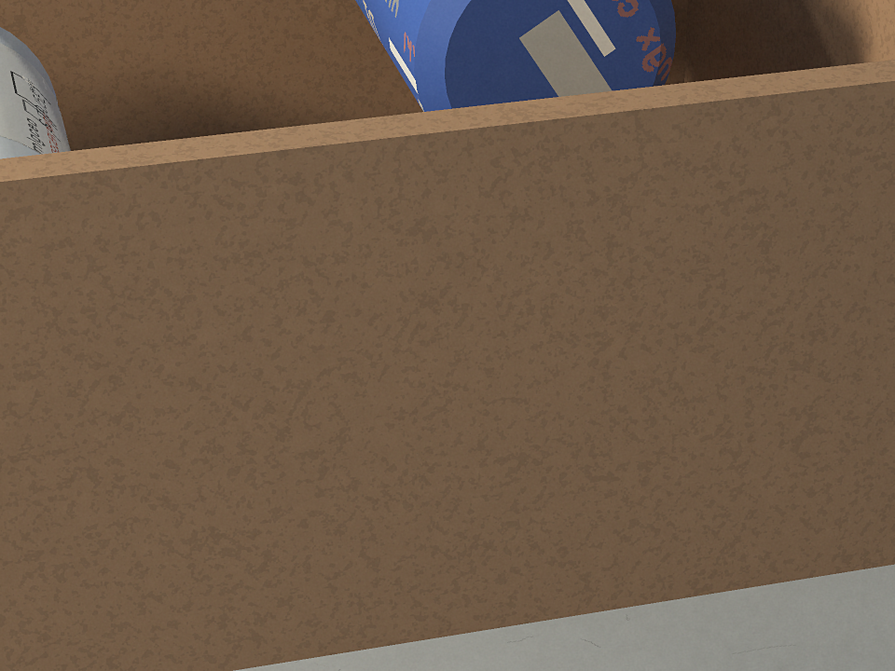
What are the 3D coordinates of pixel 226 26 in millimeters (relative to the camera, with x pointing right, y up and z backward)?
(-66, 93, -699)

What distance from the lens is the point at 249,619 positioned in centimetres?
49.7

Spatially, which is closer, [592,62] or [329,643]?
[329,643]

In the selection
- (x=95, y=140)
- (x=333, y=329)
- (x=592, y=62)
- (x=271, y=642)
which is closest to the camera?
(x=333, y=329)

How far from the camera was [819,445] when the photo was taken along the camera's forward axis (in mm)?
513

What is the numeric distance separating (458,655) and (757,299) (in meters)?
0.100

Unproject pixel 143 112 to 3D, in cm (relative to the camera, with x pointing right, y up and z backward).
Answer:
(-9.2, 6.8, -70.5)

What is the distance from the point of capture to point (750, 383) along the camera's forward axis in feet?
1.644

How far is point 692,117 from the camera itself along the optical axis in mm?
468

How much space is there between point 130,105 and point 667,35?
0.656 ft

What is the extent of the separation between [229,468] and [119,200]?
65 millimetres

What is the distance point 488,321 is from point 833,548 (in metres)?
0.107

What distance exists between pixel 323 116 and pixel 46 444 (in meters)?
0.275

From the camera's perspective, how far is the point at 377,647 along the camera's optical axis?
0.508m

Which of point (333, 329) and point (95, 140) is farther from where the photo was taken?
point (95, 140)

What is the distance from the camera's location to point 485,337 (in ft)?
1.572

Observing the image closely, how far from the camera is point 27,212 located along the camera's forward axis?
0.441 metres

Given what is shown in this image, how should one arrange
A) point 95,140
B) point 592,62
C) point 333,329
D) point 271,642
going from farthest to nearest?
point 95,140 > point 592,62 > point 271,642 > point 333,329

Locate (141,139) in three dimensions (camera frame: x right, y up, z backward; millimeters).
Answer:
(-93, 60, -709)

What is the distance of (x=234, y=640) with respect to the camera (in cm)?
49.8

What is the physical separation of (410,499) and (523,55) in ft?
0.409

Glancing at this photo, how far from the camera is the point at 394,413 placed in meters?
0.482
